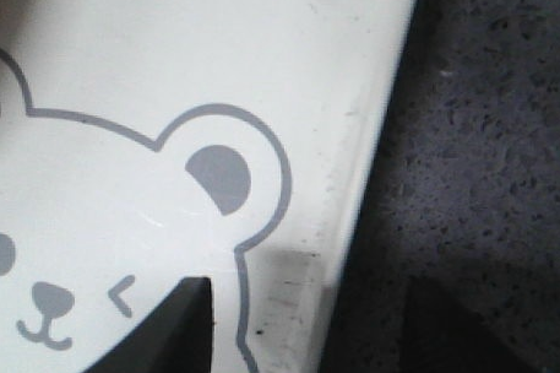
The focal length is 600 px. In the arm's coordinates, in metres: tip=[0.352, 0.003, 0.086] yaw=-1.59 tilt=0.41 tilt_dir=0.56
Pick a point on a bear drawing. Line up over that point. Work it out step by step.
Bear drawing: pixel (43, 252)
Spot straight below the gripper: (326, 301)
Offset right in the image: about -0.073 m
Offset up in the image: about 0.007 m
Image right, in the arm's axes = (cos(yaw), sin(yaw)) = (cos(-1.59), sin(-1.59)) = (-0.019, -1.000)
Image up, in the arm's axes = (-sin(yaw), cos(yaw)) = (1.000, -0.019)
Move = offset right * image right + offset up * image up = -0.073 * (-0.019, -1.000) + 0.007 * (1.000, -0.019) = (0.008, 0.073) m
Goal = tip + move = (0.352, 0.003) + (0.008, 0.073) = (0.360, 0.076) m
Length of the move = sqrt(0.008^2 + 0.073^2) = 0.073 m
Lined up before moving (within 0.02 m)? 0.073 >= 0.02, so no
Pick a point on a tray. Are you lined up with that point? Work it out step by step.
Tray: pixel (227, 43)
Spot straight below the gripper: (326, 301)
Offset right in the image: about -0.025 m
Offset up in the image: about 0.059 m
Image right, in the arm's axes = (cos(yaw), sin(yaw)) = (cos(-1.59), sin(-1.59)) = (-0.019, -1.000)
Image up, in the arm's axes = (-sin(yaw), cos(yaw)) = (1.000, -0.019)
Move = offset right * image right + offset up * image up = -0.025 * (-0.019, -1.000) + 0.059 * (1.000, -0.019) = (0.059, 0.024) m
Goal = tip + move = (0.352, 0.003) + (0.059, 0.024) = (0.411, 0.027) m
Length of the move = sqrt(0.059^2 + 0.024^2) = 0.064 m
Lined up (within 0.02 m)? 0.064 >= 0.02, so no
